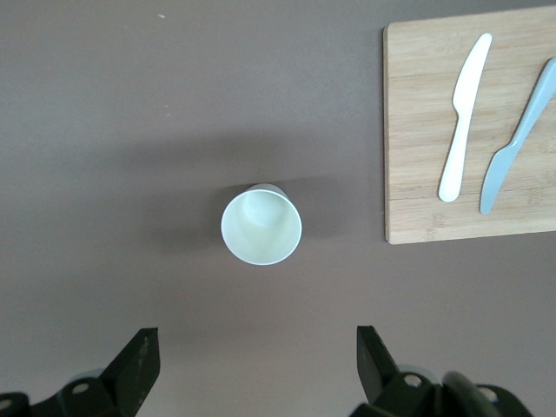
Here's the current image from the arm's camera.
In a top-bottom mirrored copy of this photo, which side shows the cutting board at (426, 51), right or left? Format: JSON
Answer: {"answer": "right"}
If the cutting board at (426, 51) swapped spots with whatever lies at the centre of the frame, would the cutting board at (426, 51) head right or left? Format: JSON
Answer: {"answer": "left"}
